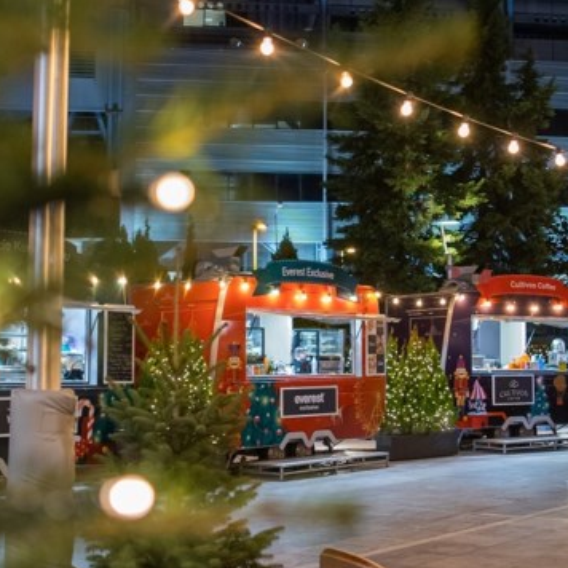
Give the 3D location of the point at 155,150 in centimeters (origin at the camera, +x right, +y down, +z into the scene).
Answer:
(-12, -13, 100)

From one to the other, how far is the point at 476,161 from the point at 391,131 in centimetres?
387

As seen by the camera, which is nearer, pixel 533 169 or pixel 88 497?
pixel 88 497

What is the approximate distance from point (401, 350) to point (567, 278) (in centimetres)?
1749

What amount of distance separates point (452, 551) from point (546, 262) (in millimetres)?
25419

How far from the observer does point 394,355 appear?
19.6 metres

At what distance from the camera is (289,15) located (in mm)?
49689

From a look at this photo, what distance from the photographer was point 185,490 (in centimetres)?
178

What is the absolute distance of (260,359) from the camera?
17.0 meters

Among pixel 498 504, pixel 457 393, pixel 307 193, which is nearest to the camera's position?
pixel 498 504

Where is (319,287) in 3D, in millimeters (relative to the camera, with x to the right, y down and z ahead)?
(613, 71, 17667)

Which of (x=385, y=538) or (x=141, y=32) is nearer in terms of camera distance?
(x=141, y=32)

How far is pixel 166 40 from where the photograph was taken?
1.12m

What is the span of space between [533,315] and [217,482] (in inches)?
773

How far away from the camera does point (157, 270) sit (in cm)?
109

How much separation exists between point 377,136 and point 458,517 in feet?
68.0

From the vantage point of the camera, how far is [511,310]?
72.0ft

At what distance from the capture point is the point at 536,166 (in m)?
32.6

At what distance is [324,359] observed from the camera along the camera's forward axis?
59.8ft

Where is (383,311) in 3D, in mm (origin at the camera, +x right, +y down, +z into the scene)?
(2064, 579, 21407)

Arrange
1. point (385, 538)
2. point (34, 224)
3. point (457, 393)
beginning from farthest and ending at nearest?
point (457, 393) → point (385, 538) → point (34, 224)

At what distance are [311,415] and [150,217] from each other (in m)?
16.1

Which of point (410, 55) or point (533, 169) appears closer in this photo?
point (410, 55)
